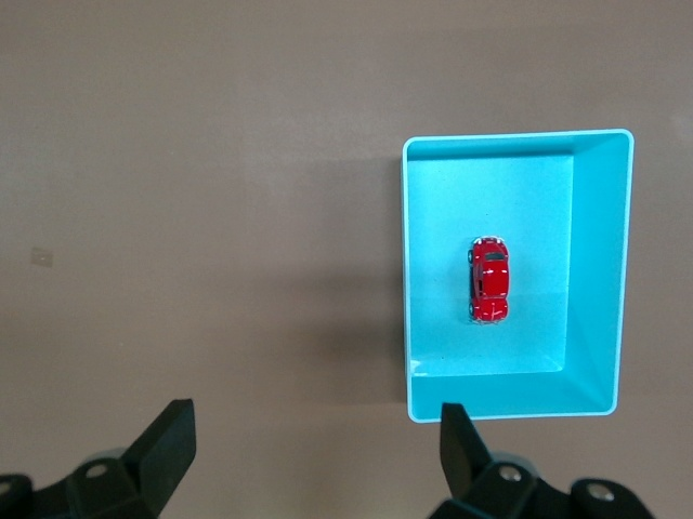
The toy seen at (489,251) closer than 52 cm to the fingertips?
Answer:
yes
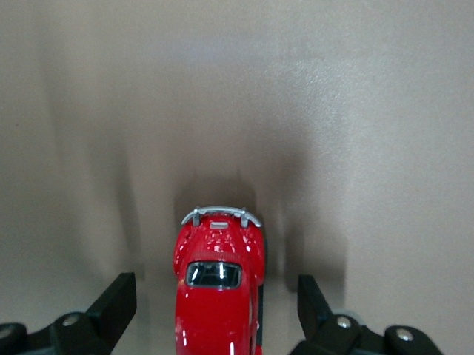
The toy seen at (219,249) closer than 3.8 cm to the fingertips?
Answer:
no
